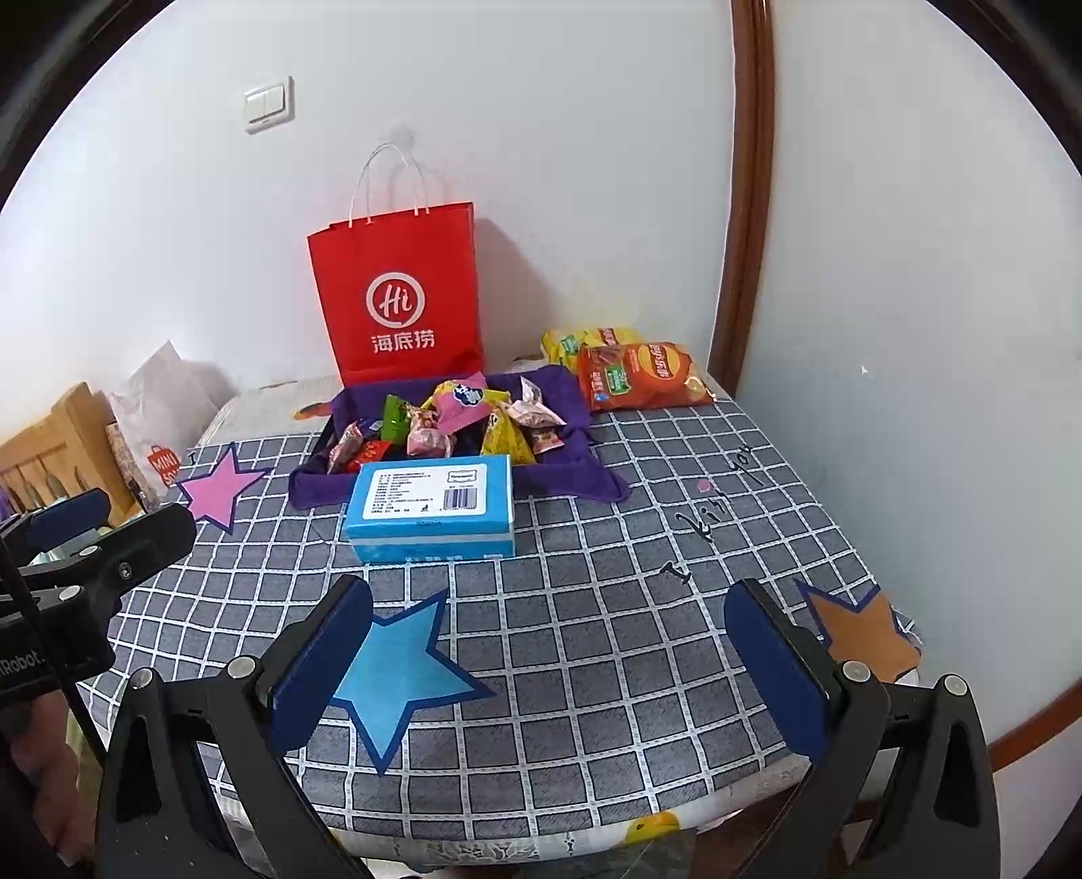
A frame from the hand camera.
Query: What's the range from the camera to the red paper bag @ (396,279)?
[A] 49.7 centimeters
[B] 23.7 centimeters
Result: [A]
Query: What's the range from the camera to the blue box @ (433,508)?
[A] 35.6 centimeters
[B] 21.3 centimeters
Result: [A]
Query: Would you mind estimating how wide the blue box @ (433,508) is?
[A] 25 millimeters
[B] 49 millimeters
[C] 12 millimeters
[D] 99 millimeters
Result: [D]
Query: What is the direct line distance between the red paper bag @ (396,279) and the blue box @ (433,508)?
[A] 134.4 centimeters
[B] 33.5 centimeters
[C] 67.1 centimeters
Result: [B]
